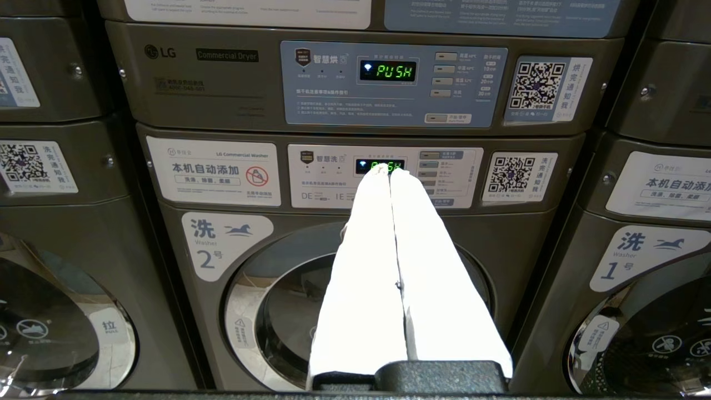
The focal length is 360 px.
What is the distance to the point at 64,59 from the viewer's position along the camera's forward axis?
1.533 ft

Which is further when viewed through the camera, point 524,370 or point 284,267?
point 524,370

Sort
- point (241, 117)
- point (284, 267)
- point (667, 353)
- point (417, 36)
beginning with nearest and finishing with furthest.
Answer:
1. point (417, 36)
2. point (241, 117)
3. point (284, 267)
4. point (667, 353)

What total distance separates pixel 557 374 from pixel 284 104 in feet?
2.604

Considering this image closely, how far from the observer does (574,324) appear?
2.308ft

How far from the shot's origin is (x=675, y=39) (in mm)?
455

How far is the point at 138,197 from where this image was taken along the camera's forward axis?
0.597 m

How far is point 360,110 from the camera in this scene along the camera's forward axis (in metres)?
0.475

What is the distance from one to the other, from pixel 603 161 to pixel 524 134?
0.497 ft

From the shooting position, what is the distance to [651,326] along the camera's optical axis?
0.700 metres

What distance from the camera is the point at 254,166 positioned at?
0.518 meters

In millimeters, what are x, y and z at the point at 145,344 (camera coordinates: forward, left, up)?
(743, 436, -295)

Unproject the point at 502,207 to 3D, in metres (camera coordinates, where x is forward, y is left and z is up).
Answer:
(0.578, -0.231, -0.009)

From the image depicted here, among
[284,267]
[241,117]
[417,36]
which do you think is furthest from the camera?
[284,267]

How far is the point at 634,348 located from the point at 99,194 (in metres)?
1.024

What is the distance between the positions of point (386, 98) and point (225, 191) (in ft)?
0.886

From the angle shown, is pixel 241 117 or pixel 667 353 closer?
pixel 241 117

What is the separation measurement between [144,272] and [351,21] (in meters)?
0.563

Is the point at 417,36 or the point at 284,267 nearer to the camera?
the point at 417,36

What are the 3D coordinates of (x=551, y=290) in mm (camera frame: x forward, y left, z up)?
(691, -371, -169)

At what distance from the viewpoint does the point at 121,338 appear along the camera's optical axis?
72.2 cm

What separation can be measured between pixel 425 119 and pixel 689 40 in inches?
13.03

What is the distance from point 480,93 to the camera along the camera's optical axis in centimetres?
47.1
